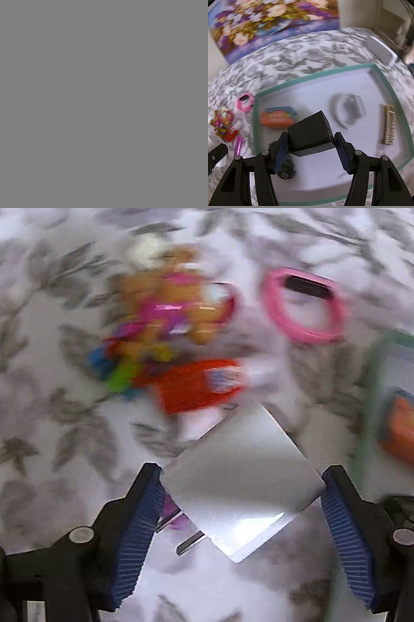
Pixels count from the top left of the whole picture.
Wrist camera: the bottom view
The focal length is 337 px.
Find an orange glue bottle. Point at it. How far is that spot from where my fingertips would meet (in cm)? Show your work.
Where the fingertips would meet: pixel (238, 468), depth ≈ 13.1 cm
Orange glue bottle: pixel (201, 382), depth ≈ 19.0 cm
Forward = object depth - fingertip depth = 19.0 - 13.1 = 5.9 cm
Right of the fingertips ≈ -2.1 cm
Down from the fingertips ≈ -3.4 cm
Distance = √(forward² + right² + down²) = √(5.9² + (-2.1)² + (-3.4)²) = 7.1 cm
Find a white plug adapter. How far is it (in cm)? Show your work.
Location: (242, 489)
Opposite edges: (192, 523), (293, 442)
Apparent span = √((293 - 192)² + (523 - 442)²) = 129 px
Actual span ≈ 4.0 cm
Distance from the camera = focal length · actual span / apparent span = 337 · 4.0 / 129 = 10.4 cm
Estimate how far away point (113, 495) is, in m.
0.180
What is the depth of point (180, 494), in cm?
9.8
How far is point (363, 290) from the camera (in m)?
0.249
